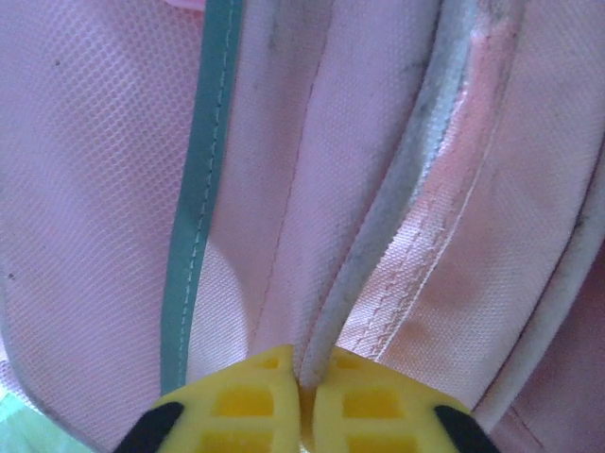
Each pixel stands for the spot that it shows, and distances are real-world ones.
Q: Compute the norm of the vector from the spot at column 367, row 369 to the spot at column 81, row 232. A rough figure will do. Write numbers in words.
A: four inches
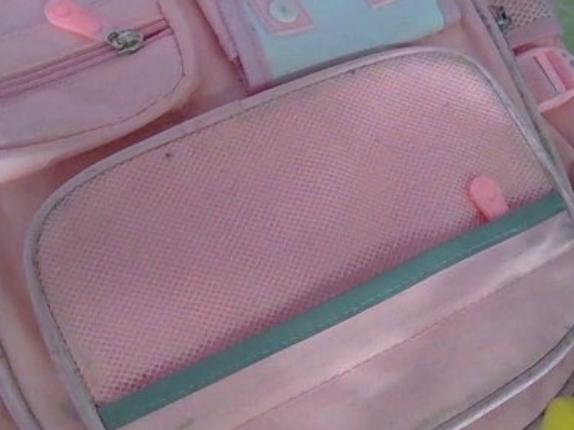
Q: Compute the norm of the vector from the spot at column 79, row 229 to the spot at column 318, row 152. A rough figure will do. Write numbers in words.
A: four inches
